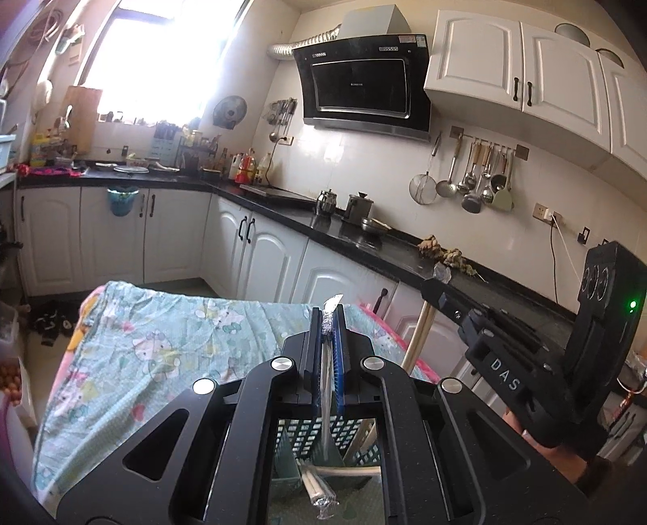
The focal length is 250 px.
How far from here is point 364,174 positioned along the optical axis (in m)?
1.411

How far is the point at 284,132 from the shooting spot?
70.48 inches

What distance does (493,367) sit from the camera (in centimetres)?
9.1

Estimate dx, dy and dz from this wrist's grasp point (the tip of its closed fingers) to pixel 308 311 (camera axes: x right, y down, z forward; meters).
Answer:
(-0.039, 0.115, 0.545)

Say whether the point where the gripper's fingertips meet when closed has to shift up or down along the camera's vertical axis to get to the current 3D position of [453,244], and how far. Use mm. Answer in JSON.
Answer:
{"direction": "up", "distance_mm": 102}

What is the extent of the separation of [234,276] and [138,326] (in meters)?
0.943

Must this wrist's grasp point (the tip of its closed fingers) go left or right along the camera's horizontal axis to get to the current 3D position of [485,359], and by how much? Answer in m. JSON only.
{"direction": "right", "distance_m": 0.081}

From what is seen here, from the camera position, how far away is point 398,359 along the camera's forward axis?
0.555m

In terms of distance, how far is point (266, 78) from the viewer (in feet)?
5.908

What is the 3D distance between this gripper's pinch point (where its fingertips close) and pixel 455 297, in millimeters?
98

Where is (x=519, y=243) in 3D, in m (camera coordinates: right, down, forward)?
(0.944, -0.068, 0.925)

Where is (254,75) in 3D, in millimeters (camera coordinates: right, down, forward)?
(-604, -1604, 1711)

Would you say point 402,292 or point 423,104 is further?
point 423,104

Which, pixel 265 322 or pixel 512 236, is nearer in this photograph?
pixel 265 322

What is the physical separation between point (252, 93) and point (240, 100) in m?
0.166

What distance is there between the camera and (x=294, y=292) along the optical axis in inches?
41.11

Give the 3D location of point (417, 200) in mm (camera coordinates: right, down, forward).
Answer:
(494, -298, 1219)

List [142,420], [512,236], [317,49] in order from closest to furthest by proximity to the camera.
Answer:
[142,420] → [512,236] → [317,49]

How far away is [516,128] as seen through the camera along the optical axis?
77.0cm

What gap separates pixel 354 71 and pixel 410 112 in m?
0.404

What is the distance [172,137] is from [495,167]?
208.9 cm

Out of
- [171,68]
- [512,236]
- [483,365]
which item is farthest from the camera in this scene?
[171,68]

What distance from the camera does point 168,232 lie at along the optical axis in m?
1.266

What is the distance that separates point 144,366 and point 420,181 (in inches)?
51.89

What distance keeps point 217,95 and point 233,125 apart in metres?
0.310

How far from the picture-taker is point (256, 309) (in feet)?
2.007

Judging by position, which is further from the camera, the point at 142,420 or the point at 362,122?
the point at 362,122
